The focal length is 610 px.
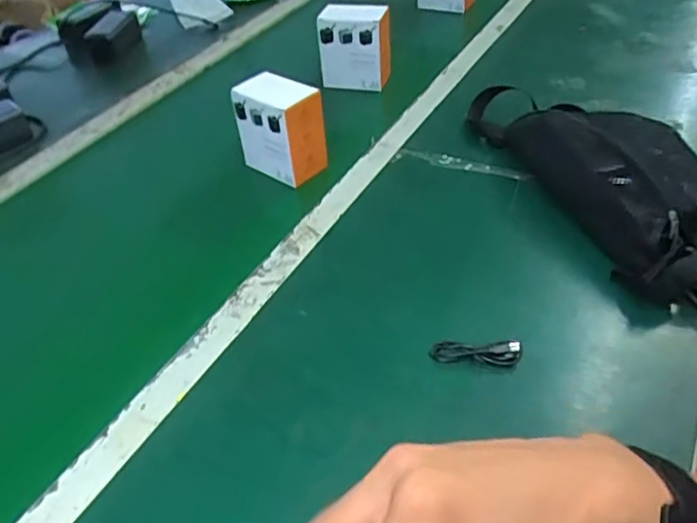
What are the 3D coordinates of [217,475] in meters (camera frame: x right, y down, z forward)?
(-0.104, 0.169, 0.482)

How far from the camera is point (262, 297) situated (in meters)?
0.624

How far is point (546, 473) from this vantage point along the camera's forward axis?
0.927ft

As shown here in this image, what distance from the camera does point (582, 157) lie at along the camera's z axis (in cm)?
66.8

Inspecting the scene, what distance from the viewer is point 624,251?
0.585 metres

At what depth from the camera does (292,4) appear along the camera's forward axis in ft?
4.121

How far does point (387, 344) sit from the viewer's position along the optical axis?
22.51 inches

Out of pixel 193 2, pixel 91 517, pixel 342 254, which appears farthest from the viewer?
pixel 193 2

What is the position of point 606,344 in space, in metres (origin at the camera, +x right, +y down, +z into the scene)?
(0.228, 0.073, 0.544)

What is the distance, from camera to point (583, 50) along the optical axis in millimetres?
972

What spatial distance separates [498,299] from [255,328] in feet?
0.778

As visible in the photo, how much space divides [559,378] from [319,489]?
8.81 inches

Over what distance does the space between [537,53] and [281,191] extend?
1.574ft

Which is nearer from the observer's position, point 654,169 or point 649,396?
point 649,396

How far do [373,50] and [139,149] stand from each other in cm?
44.4

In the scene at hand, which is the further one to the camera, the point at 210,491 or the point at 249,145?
the point at 249,145

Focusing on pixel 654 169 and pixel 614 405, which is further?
pixel 654 169

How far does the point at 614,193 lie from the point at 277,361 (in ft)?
1.228

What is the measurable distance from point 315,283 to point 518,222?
23.6 cm

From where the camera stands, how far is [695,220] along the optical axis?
1.908 ft

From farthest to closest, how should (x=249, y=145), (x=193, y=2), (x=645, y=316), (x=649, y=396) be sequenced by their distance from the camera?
(x=193, y=2)
(x=249, y=145)
(x=645, y=316)
(x=649, y=396)

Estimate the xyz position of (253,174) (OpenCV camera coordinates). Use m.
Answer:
(-0.132, -0.121, 0.839)

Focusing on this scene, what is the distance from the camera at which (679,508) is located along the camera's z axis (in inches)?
11.10
